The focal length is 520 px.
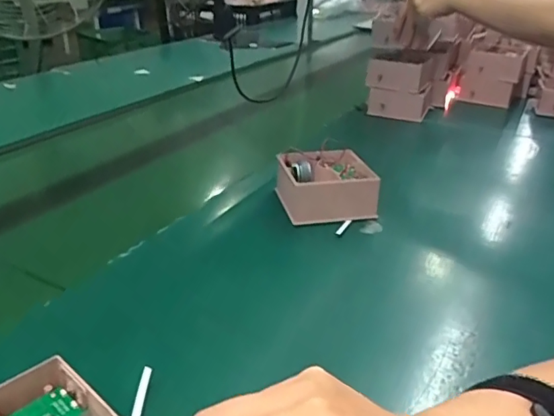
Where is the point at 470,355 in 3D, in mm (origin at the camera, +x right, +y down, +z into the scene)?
(153, 116, 413)

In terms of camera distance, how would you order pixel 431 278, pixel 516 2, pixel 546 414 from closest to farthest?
pixel 546 414, pixel 431 278, pixel 516 2

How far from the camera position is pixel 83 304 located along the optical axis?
508mm

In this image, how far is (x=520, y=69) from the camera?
1088mm

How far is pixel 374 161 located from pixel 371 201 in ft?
1.14

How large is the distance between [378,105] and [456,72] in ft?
0.85

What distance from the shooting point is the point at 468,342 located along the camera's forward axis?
1.387 ft

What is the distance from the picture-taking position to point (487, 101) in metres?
1.06

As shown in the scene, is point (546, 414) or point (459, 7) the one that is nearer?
point (546, 414)

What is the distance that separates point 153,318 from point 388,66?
0.61m

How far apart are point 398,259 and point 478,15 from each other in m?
0.41

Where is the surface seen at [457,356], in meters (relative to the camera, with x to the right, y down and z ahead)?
(0.141, 0.116, 0.410)

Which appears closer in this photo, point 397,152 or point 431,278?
point 431,278

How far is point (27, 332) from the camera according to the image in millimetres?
479

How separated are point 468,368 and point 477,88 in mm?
782

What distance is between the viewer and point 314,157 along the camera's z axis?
2.126 ft

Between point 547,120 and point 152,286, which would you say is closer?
point 152,286

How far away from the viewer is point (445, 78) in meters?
1.07

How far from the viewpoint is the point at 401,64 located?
90.6cm

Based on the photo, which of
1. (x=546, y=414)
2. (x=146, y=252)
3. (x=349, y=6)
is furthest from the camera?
(x=349, y=6)

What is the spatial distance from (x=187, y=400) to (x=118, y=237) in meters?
0.20

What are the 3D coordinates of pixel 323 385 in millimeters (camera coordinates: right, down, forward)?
(18, 69, 204)

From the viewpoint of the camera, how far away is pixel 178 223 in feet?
1.87
